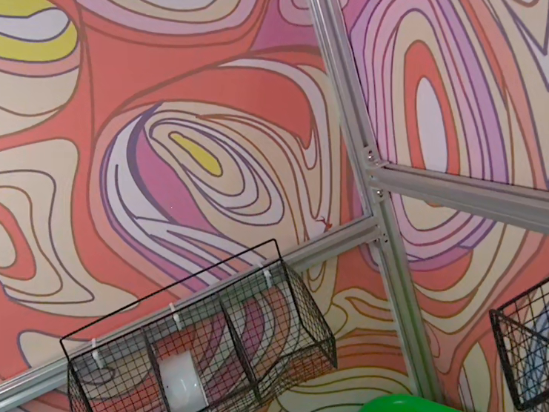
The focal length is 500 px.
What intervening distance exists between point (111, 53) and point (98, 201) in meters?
0.206

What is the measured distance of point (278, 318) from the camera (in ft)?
2.749

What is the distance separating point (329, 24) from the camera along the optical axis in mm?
788

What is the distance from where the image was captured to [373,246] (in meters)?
0.901

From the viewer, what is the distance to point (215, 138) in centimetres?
77.3

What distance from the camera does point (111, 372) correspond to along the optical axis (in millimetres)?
774

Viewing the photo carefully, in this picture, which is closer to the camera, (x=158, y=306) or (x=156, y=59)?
(x=156, y=59)

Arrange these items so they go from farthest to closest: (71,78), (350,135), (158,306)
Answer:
(350,135) → (158,306) → (71,78)

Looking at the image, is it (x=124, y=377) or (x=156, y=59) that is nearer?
(x=156, y=59)

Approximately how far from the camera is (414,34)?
0.669 meters

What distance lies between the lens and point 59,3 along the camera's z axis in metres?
0.658

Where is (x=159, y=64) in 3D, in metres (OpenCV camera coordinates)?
(-0.178, -0.201, 0.722)

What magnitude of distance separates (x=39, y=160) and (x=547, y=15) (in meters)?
0.641

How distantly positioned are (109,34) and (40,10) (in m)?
0.099

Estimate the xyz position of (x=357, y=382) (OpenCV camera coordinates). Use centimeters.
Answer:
(13.8, 28.9, 94.0)

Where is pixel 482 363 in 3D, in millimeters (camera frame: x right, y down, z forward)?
(305, 217, 817)

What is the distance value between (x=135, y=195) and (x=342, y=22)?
1.359ft

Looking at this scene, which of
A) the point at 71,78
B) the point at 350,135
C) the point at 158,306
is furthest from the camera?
the point at 350,135

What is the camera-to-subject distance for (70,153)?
2.292 ft

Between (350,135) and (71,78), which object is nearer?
(71,78)

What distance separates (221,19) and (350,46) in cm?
21.1

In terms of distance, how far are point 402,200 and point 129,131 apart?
44.8 centimetres

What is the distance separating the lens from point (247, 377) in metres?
0.769
